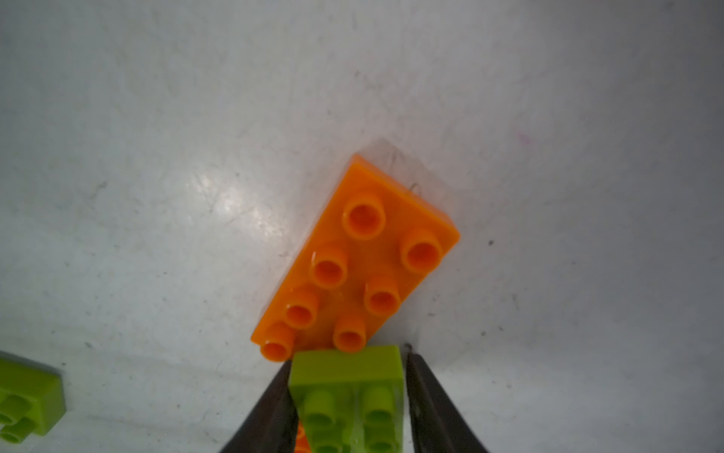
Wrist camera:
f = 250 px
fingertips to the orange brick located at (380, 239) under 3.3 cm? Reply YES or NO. NO
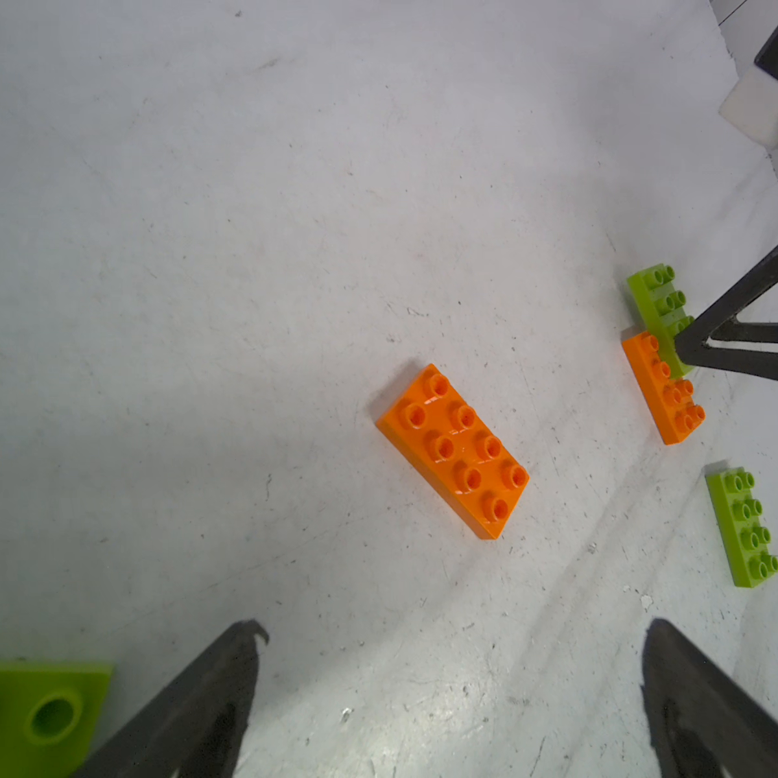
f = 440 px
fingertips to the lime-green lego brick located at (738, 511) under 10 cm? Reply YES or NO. NO
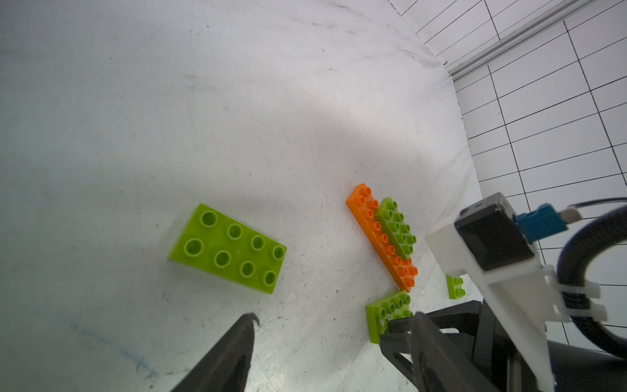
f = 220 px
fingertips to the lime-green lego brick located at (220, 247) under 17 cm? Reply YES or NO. YES
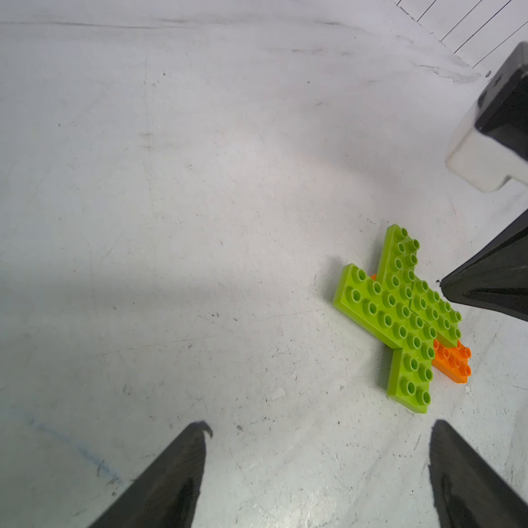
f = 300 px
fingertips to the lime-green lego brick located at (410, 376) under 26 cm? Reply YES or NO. YES
